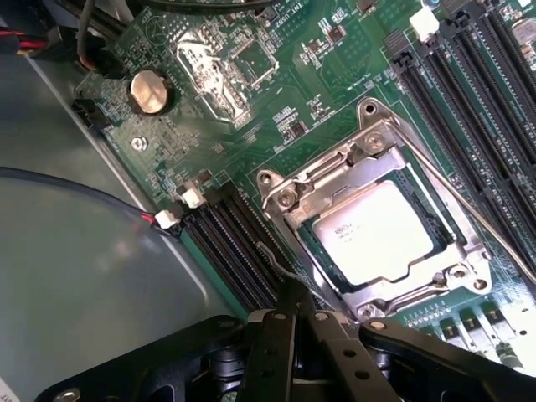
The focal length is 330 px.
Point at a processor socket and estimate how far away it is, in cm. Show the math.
Pixel: (371, 234)
Edge pixels: (348, 198), (401, 278)
Size in pixels = sqrt((401 - 348)^2 + (278 - 198)^2) = 96 px
True size ≈ 4.5 cm
Depth = focal length * true size / size in pixels = 330 * 4.5 / 96 = 15.5 cm
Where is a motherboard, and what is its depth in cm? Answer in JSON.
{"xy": [281, 125], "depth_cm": 15.1}
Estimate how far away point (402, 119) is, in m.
0.136
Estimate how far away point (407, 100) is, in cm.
13.4
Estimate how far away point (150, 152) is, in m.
0.173
